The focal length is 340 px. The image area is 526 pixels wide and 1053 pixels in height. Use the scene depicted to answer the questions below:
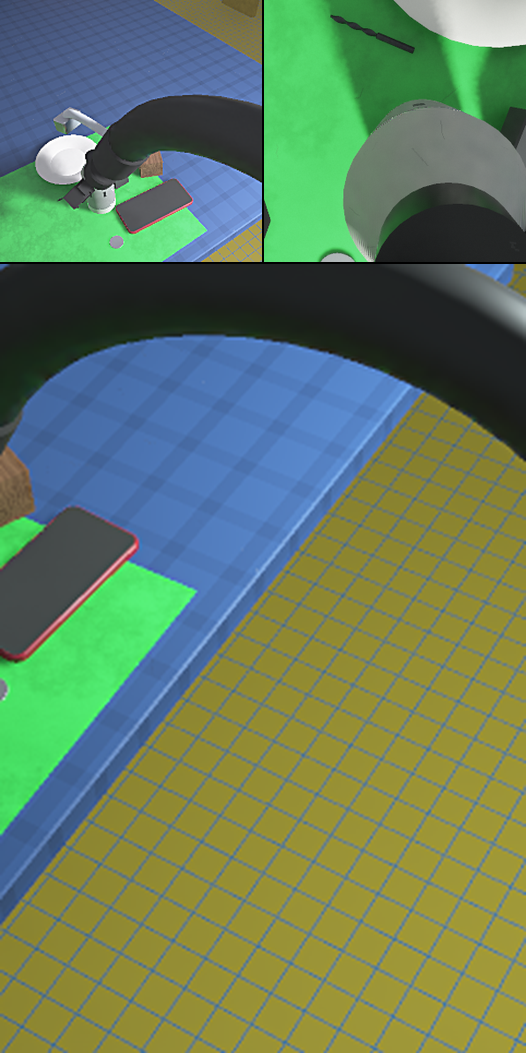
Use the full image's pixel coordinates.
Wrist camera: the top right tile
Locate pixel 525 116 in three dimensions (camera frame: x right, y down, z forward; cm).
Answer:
(6.3, -0.7, 16.5)

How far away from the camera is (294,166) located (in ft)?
0.667

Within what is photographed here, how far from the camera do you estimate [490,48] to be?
0.191 m

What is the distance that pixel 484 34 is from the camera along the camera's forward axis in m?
0.176

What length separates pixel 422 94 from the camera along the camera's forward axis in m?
0.195

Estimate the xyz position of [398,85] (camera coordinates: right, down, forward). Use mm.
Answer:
(2, -26, 195)

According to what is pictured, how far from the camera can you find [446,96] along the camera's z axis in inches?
7.68

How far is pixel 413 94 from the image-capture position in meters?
0.196

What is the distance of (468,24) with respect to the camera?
177mm

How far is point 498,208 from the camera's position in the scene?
6.0 centimetres

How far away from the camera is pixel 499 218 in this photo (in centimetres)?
5.7
